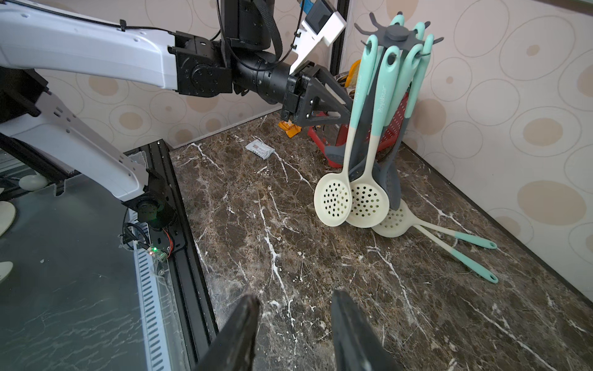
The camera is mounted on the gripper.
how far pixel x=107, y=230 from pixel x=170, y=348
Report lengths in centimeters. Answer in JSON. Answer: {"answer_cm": 33.6}
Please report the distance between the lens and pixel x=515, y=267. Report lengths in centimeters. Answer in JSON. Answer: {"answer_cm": 49.0}
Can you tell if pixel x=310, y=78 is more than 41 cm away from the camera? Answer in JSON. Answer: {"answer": false}
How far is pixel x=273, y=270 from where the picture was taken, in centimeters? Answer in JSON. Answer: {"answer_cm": 48.7}
